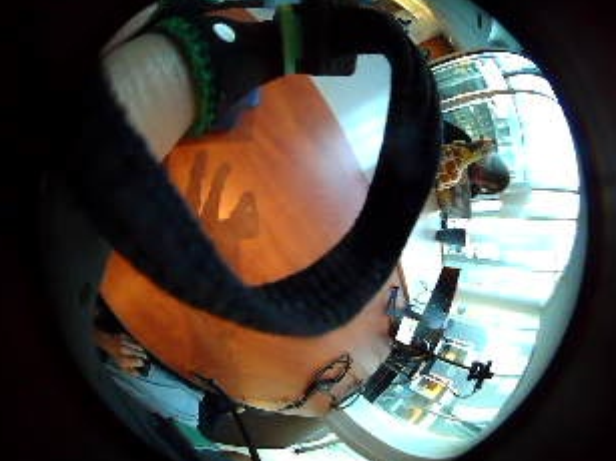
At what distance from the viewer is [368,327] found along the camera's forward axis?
418 millimetres

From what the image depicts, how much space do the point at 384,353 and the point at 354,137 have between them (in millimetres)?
840

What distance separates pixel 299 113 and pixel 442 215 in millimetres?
962

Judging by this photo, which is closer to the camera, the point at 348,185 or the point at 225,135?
the point at 225,135

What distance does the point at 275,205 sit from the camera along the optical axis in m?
0.262

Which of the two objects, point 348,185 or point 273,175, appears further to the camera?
point 348,185

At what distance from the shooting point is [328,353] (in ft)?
1.120

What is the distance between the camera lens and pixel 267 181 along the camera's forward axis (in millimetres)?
251

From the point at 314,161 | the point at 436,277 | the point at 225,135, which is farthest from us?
the point at 436,277

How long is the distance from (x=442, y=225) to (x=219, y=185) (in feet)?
3.527

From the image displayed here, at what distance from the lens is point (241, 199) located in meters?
0.232

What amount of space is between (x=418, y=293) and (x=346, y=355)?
458 millimetres

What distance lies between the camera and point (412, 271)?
0.515 metres

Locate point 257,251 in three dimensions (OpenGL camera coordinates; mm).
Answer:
(-85, -36, -250)

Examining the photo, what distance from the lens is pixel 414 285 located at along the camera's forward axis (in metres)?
0.541

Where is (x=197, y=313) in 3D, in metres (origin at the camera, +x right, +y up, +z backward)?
(-0.186, -0.141, -0.198)

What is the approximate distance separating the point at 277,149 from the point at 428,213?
704 millimetres

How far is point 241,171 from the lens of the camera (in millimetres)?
228

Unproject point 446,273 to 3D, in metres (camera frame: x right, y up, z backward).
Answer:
(1.435, -0.465, -1.171)

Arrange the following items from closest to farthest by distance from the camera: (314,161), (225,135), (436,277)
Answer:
(225,135) → (314,161) → (436,277)

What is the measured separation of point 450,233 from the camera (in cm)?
59.9

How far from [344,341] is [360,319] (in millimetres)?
80

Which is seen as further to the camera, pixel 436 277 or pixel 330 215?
pixel 436 277
